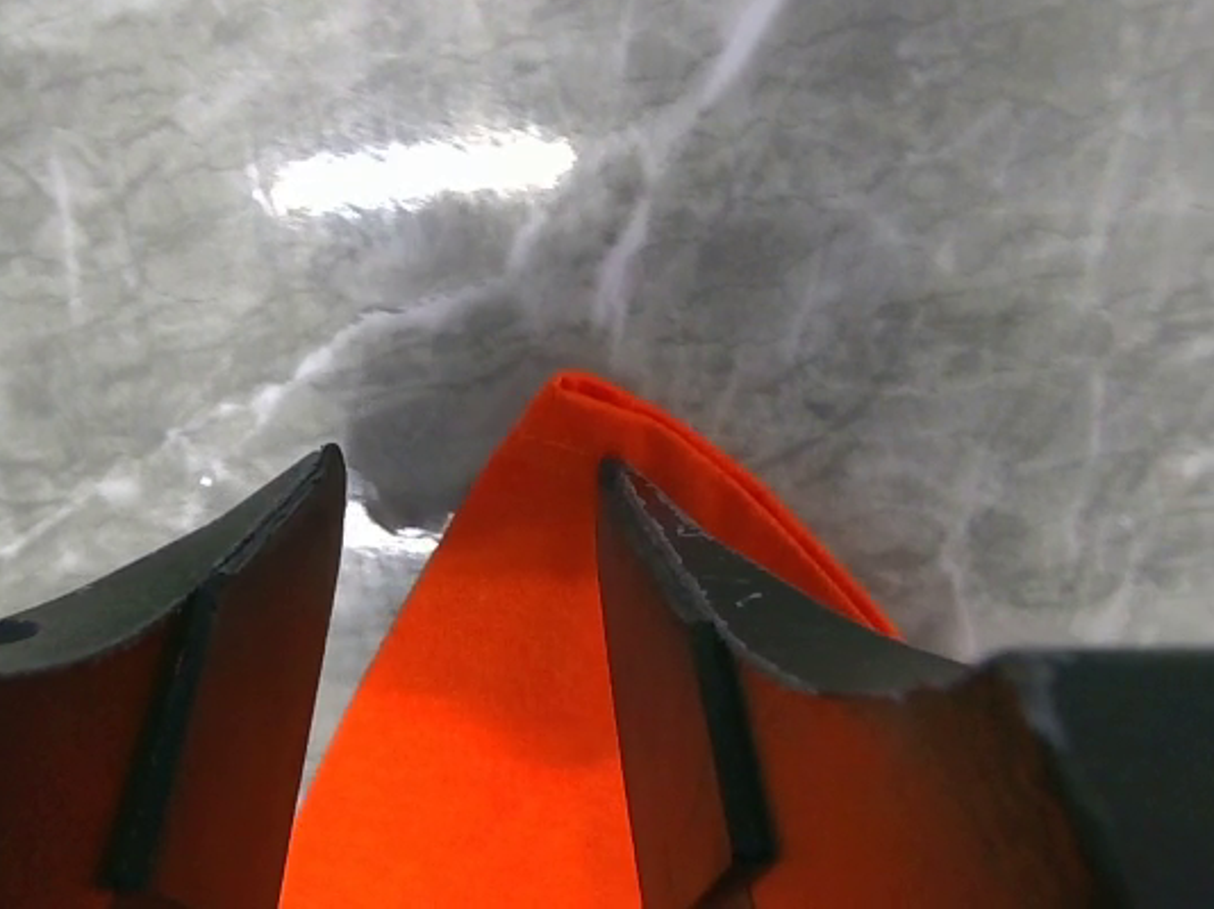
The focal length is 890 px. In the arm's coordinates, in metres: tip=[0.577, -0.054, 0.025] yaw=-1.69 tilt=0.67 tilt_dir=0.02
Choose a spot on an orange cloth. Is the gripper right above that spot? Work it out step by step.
Orange cloth: at (469, 785)
Going straight down, the gripper lands at: (474, 462)
Offset right in the picture ≈ -0.001 m
Offset up in the picture ≈ -0.065 m
Picture right, in the arm's axes = (cos(yaw), sin(yaw)) = (cos(-1.69), sin(-1.69)) = (-0.119, -0.993)
Picture up, in the arm's axes = (-sin(yaw), cos(yaw)) = (0.993, -0.119)
Move = offset right × picture right + offset up × picture up = -0.001 × (-0.119, -0.993) + (-0.065) × (0.993, -0.119) = (-0.064, 0.009) m
Goal = tip + move = (0.577, -0.054) + (-0.064, 0.009) = (0.513, -0.045) m
Distance to move = √((-0.064)² + 0.009²) = 0.065 m
Lined up (within 0.02 m)? 0.065 ≥ 0.02, so no
